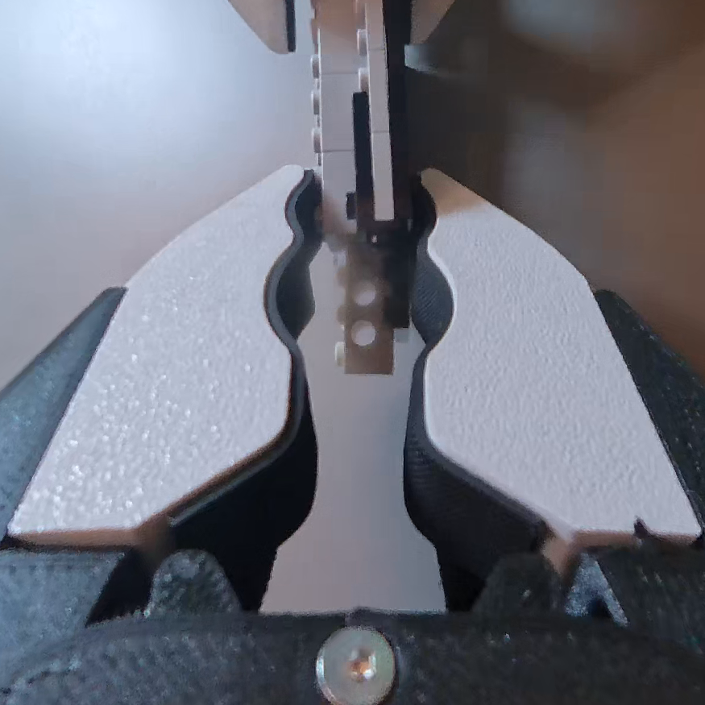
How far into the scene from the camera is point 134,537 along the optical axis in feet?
0.223

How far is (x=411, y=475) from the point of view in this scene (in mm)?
79

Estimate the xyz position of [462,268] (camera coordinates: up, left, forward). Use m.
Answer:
(0.014, -0.017, 0.098)

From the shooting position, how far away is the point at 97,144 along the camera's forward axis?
20.8cm

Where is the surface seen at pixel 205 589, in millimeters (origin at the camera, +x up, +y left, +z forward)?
(-20, 13, 64)

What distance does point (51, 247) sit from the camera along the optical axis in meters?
0.211

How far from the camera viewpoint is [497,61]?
0.165 metres

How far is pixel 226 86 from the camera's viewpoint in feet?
0.635

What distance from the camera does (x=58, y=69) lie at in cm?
21.7

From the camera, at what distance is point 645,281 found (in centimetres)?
15.1

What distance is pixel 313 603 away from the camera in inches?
6.83
